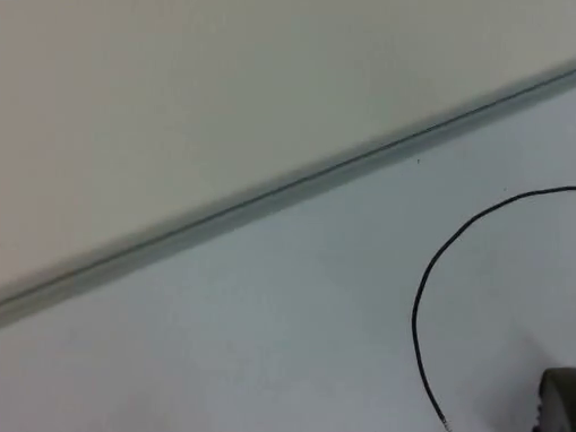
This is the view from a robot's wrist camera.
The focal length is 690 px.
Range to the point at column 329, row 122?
15.9 inches
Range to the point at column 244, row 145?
15.4 inches
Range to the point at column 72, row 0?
16.5 inches
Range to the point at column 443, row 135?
16.1 inches
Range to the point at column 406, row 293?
14.1 inches
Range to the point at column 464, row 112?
16.5 inches
